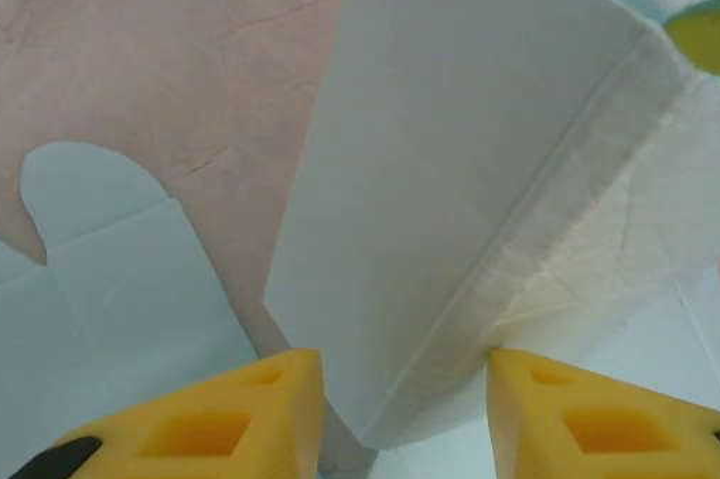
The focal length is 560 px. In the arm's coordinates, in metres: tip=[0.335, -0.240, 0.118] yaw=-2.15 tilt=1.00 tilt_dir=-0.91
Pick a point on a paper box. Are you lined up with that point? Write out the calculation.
Paper box: pixel (524, 158)
Spot straight below the gripper: (389, 382)
Offset right in the image ≈ -0.005 m, after correcting for the viewing angle (in raw pixels, the point is right of the landing spot)
Offset up in the image ≈ 0.021 m
Image right, in the arm's axes = (cos(yaw), sin(yaw)) = (cos(-2.15), sin(-2.15)) = (-0.547, -0.837)
Image up, in the arm's axes = (-sin(yaw), cos(yaw)) = (0.837, -0.547)
Move = offset right · image right + offset up · image up = -0.005 · (-0.547, -0.837) + 0.021 · (0.837, -0.547) = (0.020, -0.007) m
Target = tip + move = (0.335, -0.240) + (0.020, -0.007) = (0.355, -0.247) m
Length of the move = √(0.020² + (-0.007)²) = 0.021 m
Lined up (within 0.02 m)? 0.021 ≥ 0.02, so no
